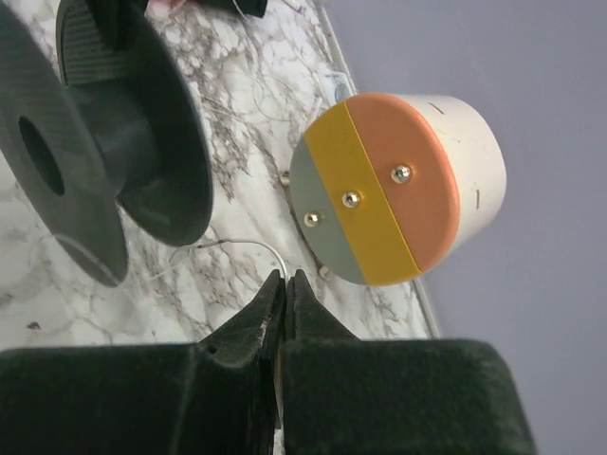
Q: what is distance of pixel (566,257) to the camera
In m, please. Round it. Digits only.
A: 0.53
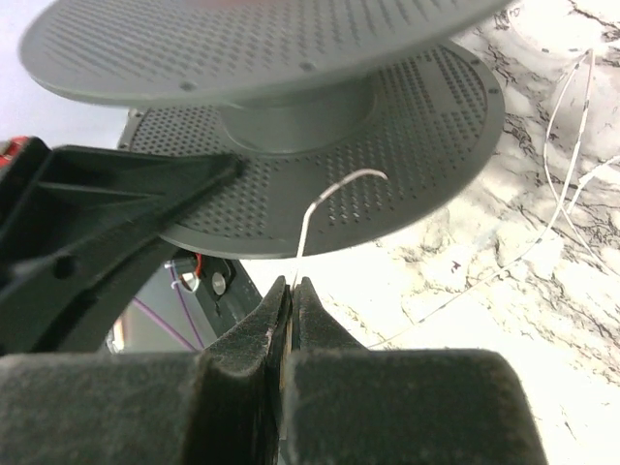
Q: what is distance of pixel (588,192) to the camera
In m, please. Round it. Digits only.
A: 0.22
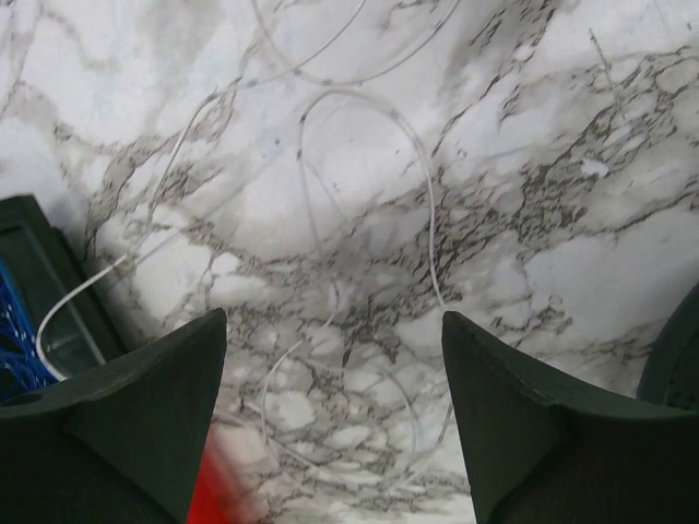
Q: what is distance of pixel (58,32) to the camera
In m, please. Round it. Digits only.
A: 0.21
